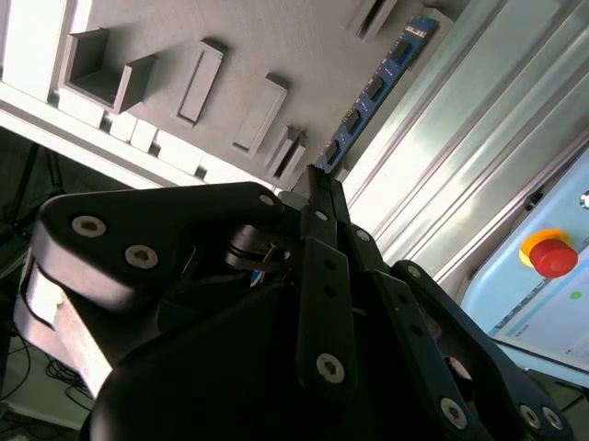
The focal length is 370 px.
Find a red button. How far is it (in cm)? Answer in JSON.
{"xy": [553, 257], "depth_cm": 26.4}
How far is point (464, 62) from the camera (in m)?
0.246
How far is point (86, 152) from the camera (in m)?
0.290
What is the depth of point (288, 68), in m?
0.246
